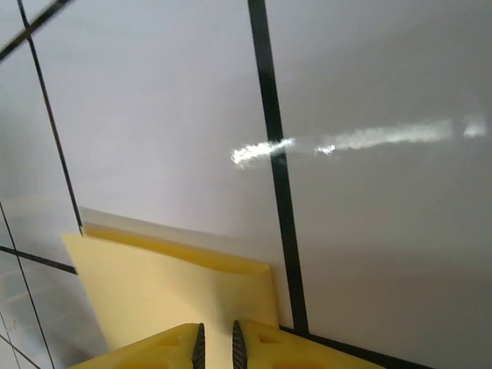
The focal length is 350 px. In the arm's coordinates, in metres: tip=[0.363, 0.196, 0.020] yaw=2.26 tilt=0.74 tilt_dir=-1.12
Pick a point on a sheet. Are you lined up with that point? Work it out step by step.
Sheet: pixel (161, 288)
Spot straight below the gripper: (235, 327)
Offset right in the picture ≈ -0.032 m
Offset up in the picture ≈ 0.000 m
Picture right, in the arm's axes = (cos(yaw), sin(yaw)) = (cos(2.26), sin(2.26)) = (-0.636, 0.772)
Picture up, in the arm's axes = (-sin(yaw), cos(yaw)) = (-0.772, -0.636)
Move = offset right * picture right + offset up * picture up = -0.032 * (-0.636, 0.772) + 0.000 * (-0.772, -0.636) = (0.020, -0.025) m
Goal = tip + move = (0.363, 0.196) + (0.020, -0.025) = (0.383, 0.171) m
Length of the move = sqrt(0.020^2 + (-0.025)^2) = 0.032 m
Lined up (within 0.02 m)? 0.032 >= 0.02, so no
